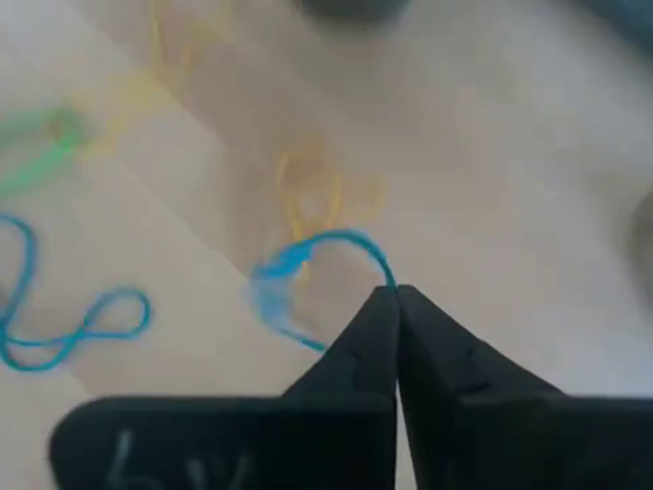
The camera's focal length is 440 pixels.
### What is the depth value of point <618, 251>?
Around 27.1 cm

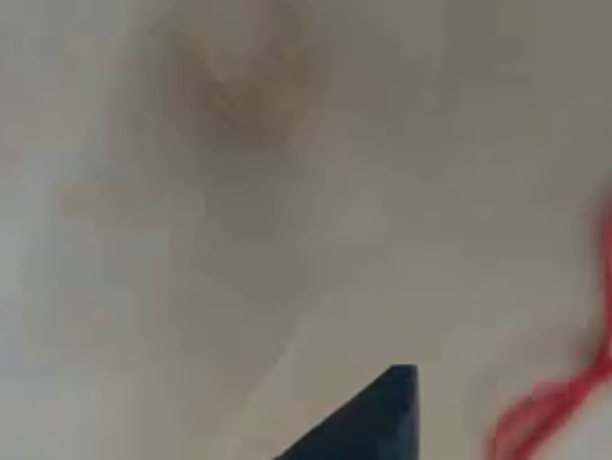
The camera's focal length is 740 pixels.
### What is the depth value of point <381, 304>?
Around 13.0 cm

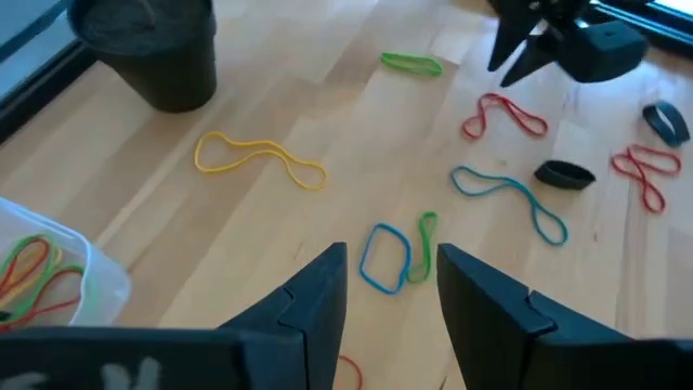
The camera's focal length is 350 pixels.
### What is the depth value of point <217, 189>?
Around 35.1 cm

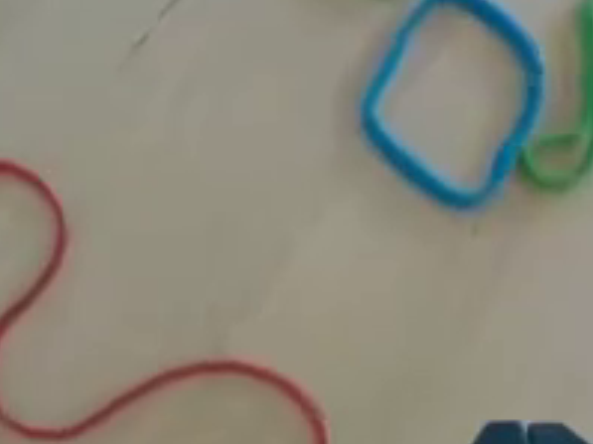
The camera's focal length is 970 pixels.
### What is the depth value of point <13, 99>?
Around 25.6 cm

